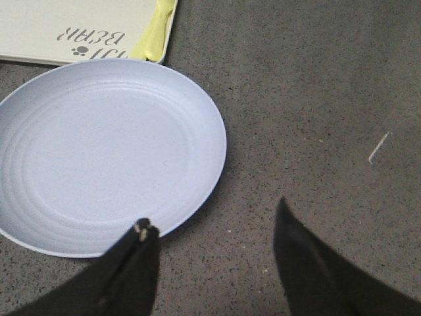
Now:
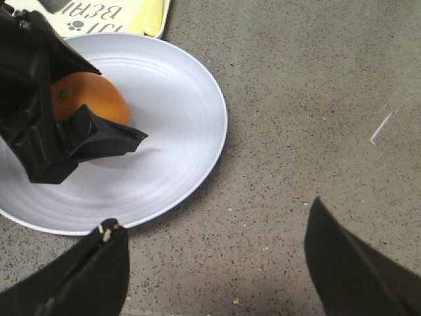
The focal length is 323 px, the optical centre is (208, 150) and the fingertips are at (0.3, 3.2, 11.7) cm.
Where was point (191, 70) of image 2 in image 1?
[191, 94]
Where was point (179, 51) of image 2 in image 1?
[179, 75]
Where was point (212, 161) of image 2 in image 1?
[212, 183]
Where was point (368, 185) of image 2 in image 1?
[365, 207]
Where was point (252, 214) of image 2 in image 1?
[251, 235]
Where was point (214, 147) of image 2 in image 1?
[214, 169]
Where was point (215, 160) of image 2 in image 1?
[215, 181]
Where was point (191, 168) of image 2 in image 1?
[191, 190]
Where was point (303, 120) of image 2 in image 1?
[300, 142]
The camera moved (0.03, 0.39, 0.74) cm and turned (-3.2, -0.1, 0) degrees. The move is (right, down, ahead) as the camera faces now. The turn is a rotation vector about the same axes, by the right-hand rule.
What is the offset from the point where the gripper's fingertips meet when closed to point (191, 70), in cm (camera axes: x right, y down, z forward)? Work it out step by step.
Match in image 1: (191, 94)
Lens distortion: small
Without the rotation = (191, 94) rotated by (3.2, 0.1, 0) degrees = (191, 75)
Shift in y = 75 − 70 = 5 px, too small to triangulate
Depth ≈ 33.9 cm
Right of the camera = (x − centre x) × depth ÷ focal length = (191 − 208) × 33.9 ÷ 323 = -1.8 cm
Down from the camera = (y − centre y) × depth ÷ focal length = (70 − 150) × 33.9 ÷ 323 = -8.4 cm
From the fingertips = (right, down, depth) − fingertips = (-1.8, -8.4, 33.9) − (0.3, 3.2, 11.7) = (-2.1, -11.6, 22.2) cm
Would closing now pinch that exact spot? no
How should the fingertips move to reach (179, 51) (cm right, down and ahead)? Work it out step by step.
Match in image 1: (179, 75)
Lens distortion: small
Without the rotation = (179, 75) rotated by (3.2, 0.1, 0) degrees = (179, 56)
Shift in y = 56 − 51 = 5 px, too small to triangulate
Depth ≈ 34.1 cm
Right of the camera = (x − centre x) × depth ÷ focal length = (179 − 208) × 34.1 ÷ 323 = -3.1 cm
Down from the camera = (y − centre y) × depth ÷ focal length = (51 − 150) × 34.1 ÷ 323 = -10.5 cm
From the fingertips = (right, down, depth) − fingertips = (-3.1, -10.5, 34.1) − (0.3, 3.2, 11.7) = (-3.4, -13.7, 22.4) cm
Would closing now pinch that exact spot? no
